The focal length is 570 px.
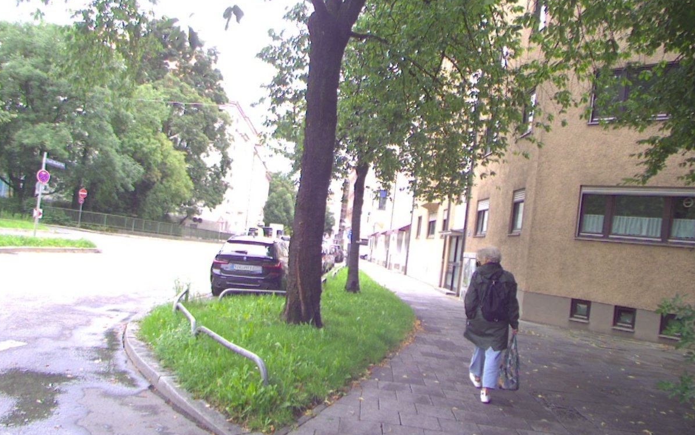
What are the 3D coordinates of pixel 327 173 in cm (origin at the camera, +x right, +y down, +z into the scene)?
(-30, -60, 810)

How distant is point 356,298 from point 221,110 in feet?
187

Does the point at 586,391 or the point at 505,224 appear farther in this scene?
the point at 505,224

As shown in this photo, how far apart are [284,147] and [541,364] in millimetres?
9364

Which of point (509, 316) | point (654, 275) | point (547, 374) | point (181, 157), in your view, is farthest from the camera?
point (181, 157)

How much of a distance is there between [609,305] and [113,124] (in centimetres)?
4513

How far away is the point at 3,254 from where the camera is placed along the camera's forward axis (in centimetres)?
1536

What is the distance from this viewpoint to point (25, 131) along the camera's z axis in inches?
1483

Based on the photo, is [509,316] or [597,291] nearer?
[509,316]

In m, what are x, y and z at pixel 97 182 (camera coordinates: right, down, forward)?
(-18.82, -2.49, 42.60)

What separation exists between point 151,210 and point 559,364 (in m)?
52.3

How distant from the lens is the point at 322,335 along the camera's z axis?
7.40m

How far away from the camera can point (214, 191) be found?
207 feet

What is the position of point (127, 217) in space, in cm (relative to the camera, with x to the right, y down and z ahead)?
(-2049, -3, 5242)

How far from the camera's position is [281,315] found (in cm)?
817

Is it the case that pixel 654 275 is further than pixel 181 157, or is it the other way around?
pixel 181 157

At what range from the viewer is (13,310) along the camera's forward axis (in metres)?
7.96

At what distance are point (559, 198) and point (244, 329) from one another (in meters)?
10.6

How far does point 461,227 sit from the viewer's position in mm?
23670

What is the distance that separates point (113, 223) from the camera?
50728mm

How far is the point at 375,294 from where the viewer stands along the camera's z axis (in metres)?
15.1

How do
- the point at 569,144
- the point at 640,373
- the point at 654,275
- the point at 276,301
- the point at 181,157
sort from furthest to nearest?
the point at 181,157 → the point at 569,144 → the point at 654,275 → the point at 276,301 → the point at 640,373

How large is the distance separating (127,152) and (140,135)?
200cm
